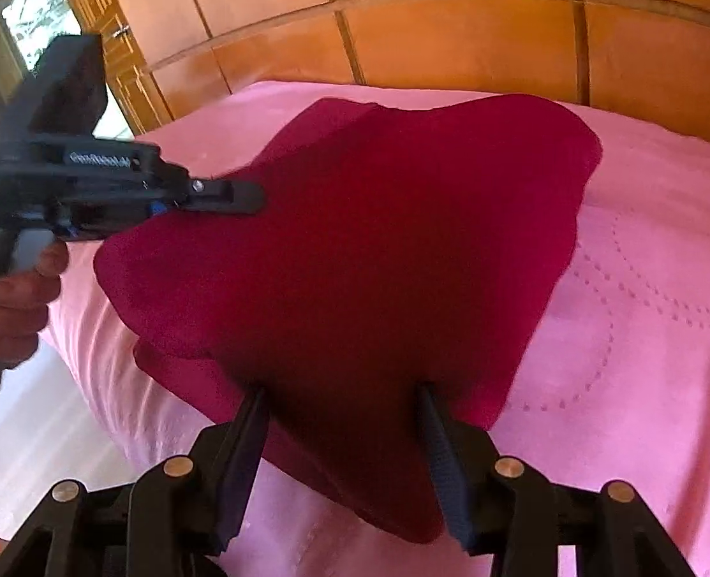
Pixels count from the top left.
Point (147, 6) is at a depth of 72.0 centimeters.
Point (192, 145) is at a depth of 56.9 centimeters.
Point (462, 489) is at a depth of 7.8 centimeters.
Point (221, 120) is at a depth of 63.3 centimeters.
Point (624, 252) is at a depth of 22.1 centimeters.
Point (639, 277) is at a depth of 20.5 centimeters.
